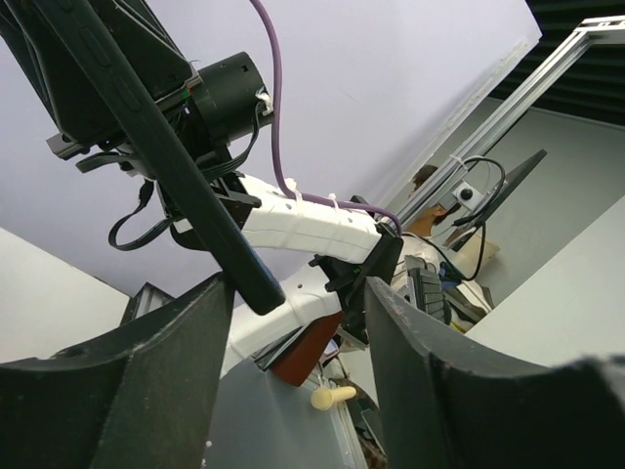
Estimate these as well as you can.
the phone case located at [161, 157] depth (from camera): 0.118m.
spatial distance point [46, 105] to the phone case located at [161, 157]: 0.100m.
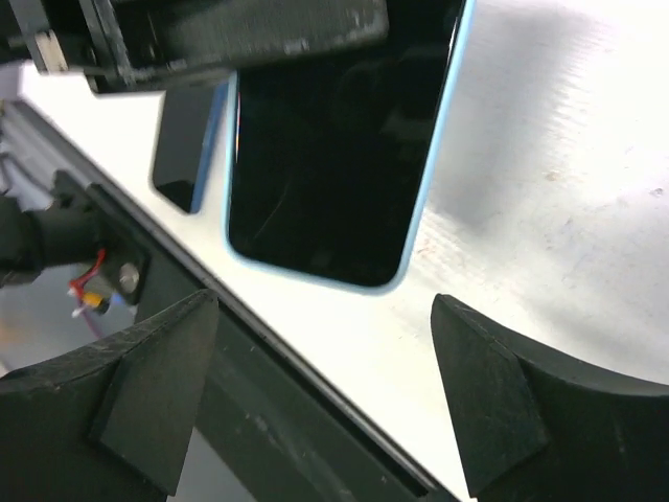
point [620, 52] depth (from camera): 0.180m.
spatial distance point [620, 52] to the phone located at [335, 146]: 0.141m.
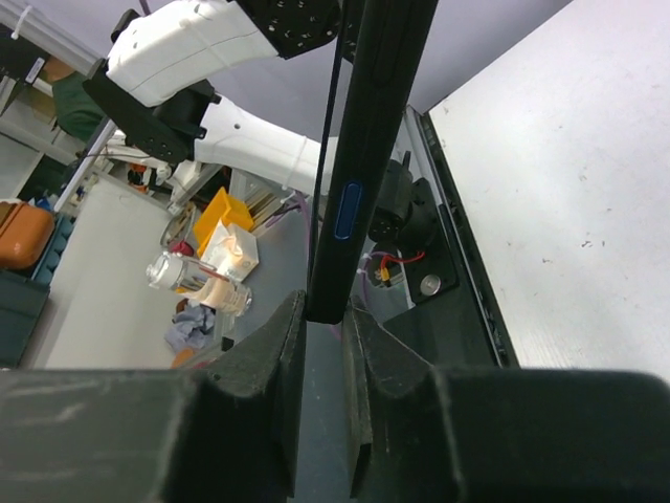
point [179, 173] depth (from camera): 1.413m.
spatial distance the phone located at [372, 116] to point [117, 435]: 0.074m.
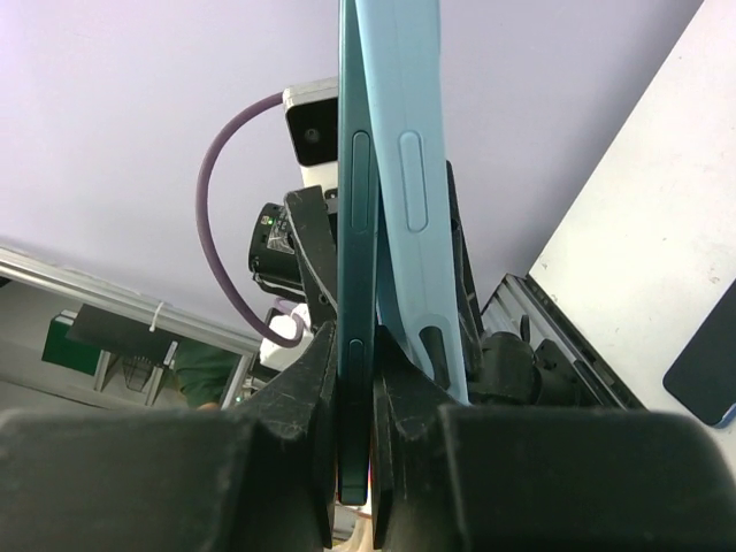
the pale blue phone case located at [405, 138] depth (from camera): 0.082m.
spatial distance the pale blue phone case located at [405, 138] to point [562, 323]: 0.596m.
